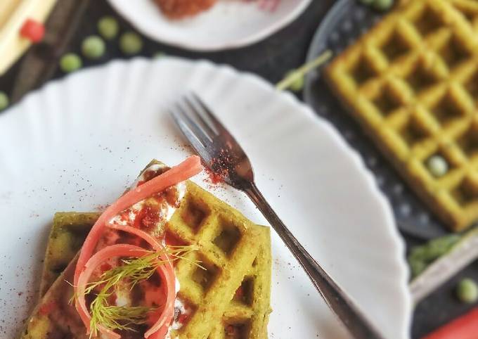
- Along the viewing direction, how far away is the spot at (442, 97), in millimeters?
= 534
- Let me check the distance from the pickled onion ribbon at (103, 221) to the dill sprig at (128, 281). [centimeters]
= 3.2
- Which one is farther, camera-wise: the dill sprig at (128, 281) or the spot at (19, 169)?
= spot at (19, 169)
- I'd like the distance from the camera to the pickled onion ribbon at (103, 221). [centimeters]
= 41.6
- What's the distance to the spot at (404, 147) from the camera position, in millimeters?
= 530
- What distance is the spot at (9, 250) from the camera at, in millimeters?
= 474
